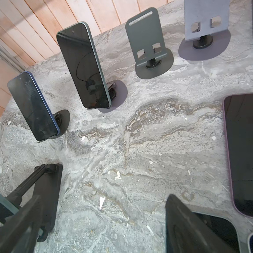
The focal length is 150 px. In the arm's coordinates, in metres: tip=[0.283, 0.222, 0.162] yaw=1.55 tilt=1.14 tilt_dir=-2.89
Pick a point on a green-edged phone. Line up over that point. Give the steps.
Green-edged phone: pixel (83, 65)
Going straight down, the gripper lands at: (160, 216)
Error right in the picture: about -0.070 m
Error up in the picture: about 0.218 m
Picture right, in the arm's axes = (cos(yaw), sin(yaw)) = (cos(1.55), sin(1.55)) = (0.021, 1.000)
Picture up, in the arm's axes = (-sin(yaw), cos(yaw)) = (-1.000, 0.021)
Move = error right * picture right + error up * picture up = -0.070 * (0.021, 1.000) + 0.218 * (-1.000, 0.021) = (-0.219, -0.065) m
New position = tip + move = (0.283, 0.222) + (-0.219, -0.065) = (0.064, 0.157) m
Length of the move = sqrt((-0.219)^2 + (-0.065)^2) = 0.228 m
Lined up to begin with (within 0.02 m)? 0.228 >= 0.02, so no
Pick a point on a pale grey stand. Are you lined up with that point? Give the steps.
Pale grey stand: pixel (203, 18)
Going straight down, the gripper lands at: (160, 216)
Error right in the picture: about 0.135 m
Error up in the picture: about 0.254 m
Picture right, in the arm's axes = (cos(yaw), sin(yaw)) = (cos(1.55), sin(1.55)) = (0.021, 1.000)
Picture up, in the arm's axes = (-sin(yaw), cos(yaw)) = (-1.000, 0.021)
Move = error right * picture right + error up * picture up = 0.135 * (0.021, 1.000) + 0.254 * (-1.000, 0.021) = (-0.251, 0.140) m
New position = tip + move = (0.283, 0.222) + (-0.251, 0.140) = (0.032, 0.362) m
Length of the move = sqrt((-0.251)^2 + 0.140^2) = 0.287 m
Lined up (within 0.02 m)? 0.287 >= 0.02, so no
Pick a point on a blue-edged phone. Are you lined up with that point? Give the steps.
Blue-edged phone: pixel (33, 106)
Going straight down, the gripper lands at: (160, 216)
Error right in the picture: about -0.222 m
Error up in the picture: about 0.200 m
Picture right, in the arm's axes = (cos(yaw), sin(yaw)) = (cos(1.55), sin(1.55)) = (0.021, 1.000)
Picture up, in the arm's axes = (-sin(yaw), cos(yaw)) = (-1.000, 0.021)
Move = error right * picture right + error up * picture up = -0.222 * (0.021, 1.000) + 0.200 * (-1.000, 0.021) = (-0.205, -0.218) m
New position = tip + move = (0.283, 0.222) + (-0.205, -0.218) = (0.078, 0.004) m
Length of the move = sqrt((-0.205)^2 + (-0.218)^2) = 0.299 m
Lined up (within 0.02 m)? 0.299 >= 0.02, so no
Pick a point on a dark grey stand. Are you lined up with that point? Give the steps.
Dark grey stand: pixel (149, 43)
Going straight down, the gripper lands at: (160, 216)
Error right in the picture: about 0.047 m, ignoring height (the point only appears left of the landing spot because of the viewpoint)
Error up in the picture: about 0.255 m
Picture right, in the arm's axes = (cos(yaw), sin(yaw)) = (cos(1.55), sin(1.55)) = (0.021, 1.000)
Picture up, in the arm's axes = (-sin(yaw), cos(yaw)) = (-1.000, 0.021)
Move = error right * picture right + error up * picture up = 0.047 * (0.021, 1.000) + 0.255 * (-1.000, 0.021) = (-0.254, 0.052) m
New position = tip + move = (0.283, 0.222) + (-0.254, 0.052) = (0.029, 0.274) m
Length of the move = sqrt((-0.254)^2 + 0.052^2) = 0.259 m
Lined up (within 0.02 m)? 0.259 >= 0.02, so no
